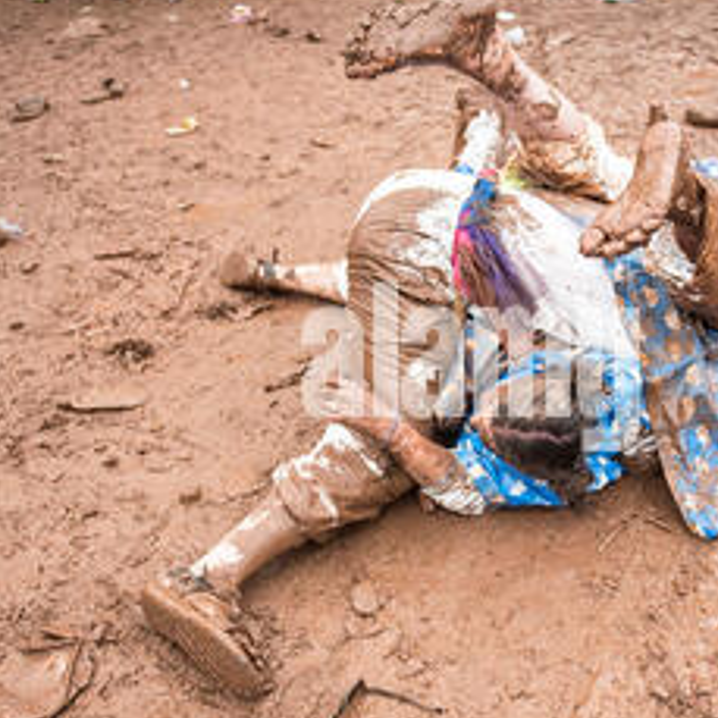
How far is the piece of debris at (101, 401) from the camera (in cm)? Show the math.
Edges: (57, 406), (146, 398)
Real size: about 32.4 cm
Size in pixels = sqrt((146 - 57)^2 + (406 - 398)^2) = 89 px
Focal length: about 780 px
Depth = focal length * real size / size in pixels = 780 * 32.4 / 89 = 284.0 cm
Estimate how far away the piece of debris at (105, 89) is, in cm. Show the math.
Edges: (80, 100), (125, 91)
Real size: about 30.3 cm
Size in pixels = sqrt((125 - 80)^2 + (100 - 91)^2) = 46 px
Depth = focal length * real size / size in pixels = 780 * 30.3 / 46 = 513.8 cm
